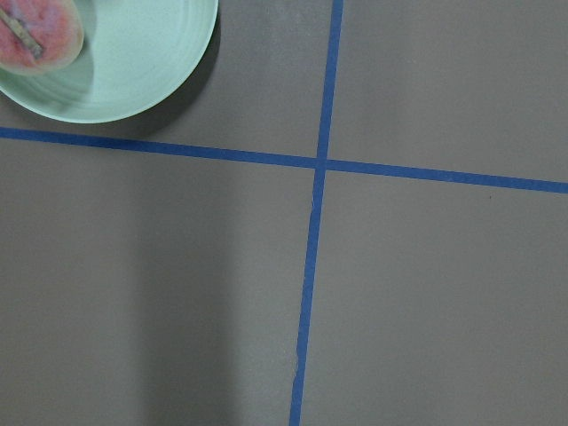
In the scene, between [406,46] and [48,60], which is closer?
[48,60]

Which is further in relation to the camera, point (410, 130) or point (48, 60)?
point (410, 130)

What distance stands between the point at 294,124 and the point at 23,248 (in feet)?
0.96

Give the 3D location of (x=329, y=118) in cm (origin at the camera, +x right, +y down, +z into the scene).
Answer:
(4.5, -9.1, 40.1)

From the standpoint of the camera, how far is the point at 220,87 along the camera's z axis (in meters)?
0.40

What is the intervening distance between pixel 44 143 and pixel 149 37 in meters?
0.14

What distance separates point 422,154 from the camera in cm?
40.5

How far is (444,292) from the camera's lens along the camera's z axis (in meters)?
0.41

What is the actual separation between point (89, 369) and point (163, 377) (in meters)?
0.07

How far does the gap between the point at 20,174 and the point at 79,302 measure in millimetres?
137

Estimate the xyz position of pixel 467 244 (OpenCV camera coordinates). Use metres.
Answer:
(0.184, 0.033, 0.411)

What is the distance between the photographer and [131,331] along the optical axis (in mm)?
408

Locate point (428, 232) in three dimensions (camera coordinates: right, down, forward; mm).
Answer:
(144, 22, 409)

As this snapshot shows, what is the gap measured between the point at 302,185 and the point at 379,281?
12.4cm

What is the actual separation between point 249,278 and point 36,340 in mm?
221

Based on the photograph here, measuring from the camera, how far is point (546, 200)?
0.41 metres

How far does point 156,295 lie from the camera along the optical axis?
0.41m

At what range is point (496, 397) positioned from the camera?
16.51 inches

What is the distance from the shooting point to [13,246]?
401mm

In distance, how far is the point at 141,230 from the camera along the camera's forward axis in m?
0.40
